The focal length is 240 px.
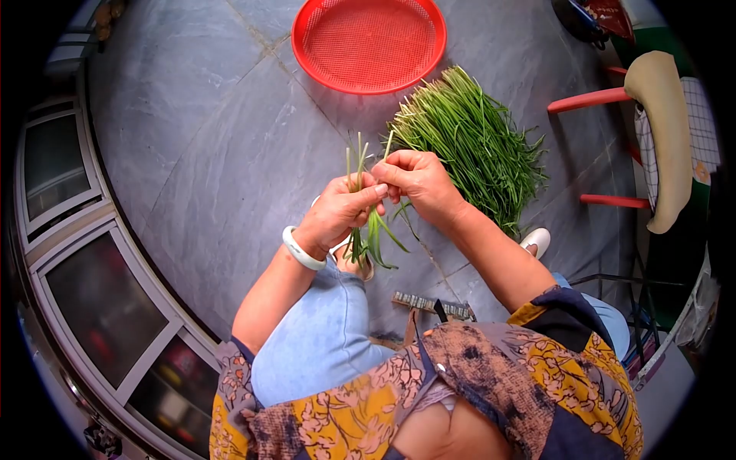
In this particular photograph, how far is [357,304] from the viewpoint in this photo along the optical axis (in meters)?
0.30

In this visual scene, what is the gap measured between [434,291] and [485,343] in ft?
1.54

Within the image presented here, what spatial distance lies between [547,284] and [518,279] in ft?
0.16

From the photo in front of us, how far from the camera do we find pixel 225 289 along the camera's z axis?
2.229 ft

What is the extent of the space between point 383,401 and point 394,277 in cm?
49.5

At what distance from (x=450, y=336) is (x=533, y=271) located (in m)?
0.15

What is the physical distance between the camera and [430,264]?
0.63 m

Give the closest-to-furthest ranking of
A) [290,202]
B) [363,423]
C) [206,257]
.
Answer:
[363,423], [290,202], [206,257]

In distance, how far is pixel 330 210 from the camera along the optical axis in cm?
29.2

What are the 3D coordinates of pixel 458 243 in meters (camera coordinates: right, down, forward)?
(0.124, 0.025, 0.298)

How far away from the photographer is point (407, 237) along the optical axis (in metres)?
0.61

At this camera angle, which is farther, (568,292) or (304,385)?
(568,292)

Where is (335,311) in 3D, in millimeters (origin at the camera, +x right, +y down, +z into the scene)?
(-35, 101, 258)

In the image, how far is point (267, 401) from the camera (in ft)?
0.51

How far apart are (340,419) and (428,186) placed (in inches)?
10.20

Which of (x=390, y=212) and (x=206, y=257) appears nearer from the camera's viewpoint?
(x=390, y=212)

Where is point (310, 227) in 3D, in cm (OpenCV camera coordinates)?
(-6.9, 0.3, 29.1)

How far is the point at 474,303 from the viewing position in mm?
674

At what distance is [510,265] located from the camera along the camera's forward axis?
0.26 m

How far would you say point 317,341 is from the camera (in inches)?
8.02

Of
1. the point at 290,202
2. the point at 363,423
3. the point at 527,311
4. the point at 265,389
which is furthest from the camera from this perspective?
the point at 290,202

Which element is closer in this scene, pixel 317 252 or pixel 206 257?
pixel 317 252

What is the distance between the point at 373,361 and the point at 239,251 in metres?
0.57
